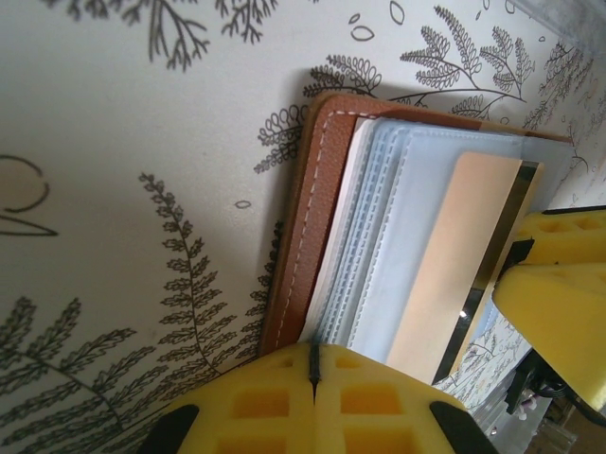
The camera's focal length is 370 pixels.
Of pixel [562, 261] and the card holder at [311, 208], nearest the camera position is the card holder at [311, 208].
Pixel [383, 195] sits 3.0in from the camera.
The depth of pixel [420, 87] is 3.4in.
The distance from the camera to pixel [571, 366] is 4.2in.
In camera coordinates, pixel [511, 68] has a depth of 4.5in.
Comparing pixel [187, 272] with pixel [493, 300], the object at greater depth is pixel [493, 300].
